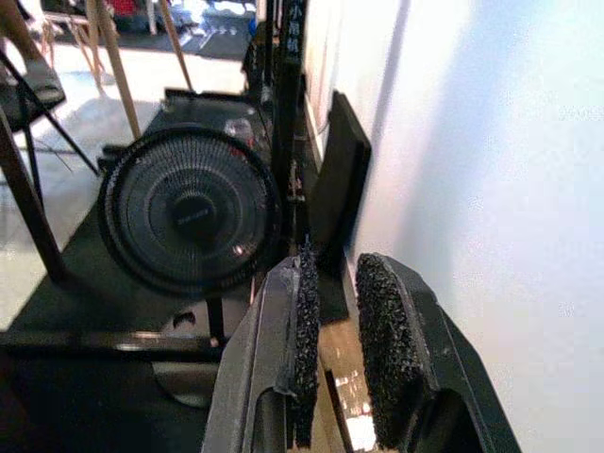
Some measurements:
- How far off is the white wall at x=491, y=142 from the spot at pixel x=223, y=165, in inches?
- ~18 in
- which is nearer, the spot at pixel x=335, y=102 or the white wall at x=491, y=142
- Pretty sure it's the white wall at x=491, y=142.
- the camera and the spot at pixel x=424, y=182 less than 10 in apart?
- No.
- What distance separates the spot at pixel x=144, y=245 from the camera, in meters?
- Approximately 0.73 m.
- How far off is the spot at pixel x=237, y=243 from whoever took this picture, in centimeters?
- I'd estimate 76 cm.
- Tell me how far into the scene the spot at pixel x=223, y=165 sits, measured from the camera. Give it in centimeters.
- Its depth is about 72 cm.
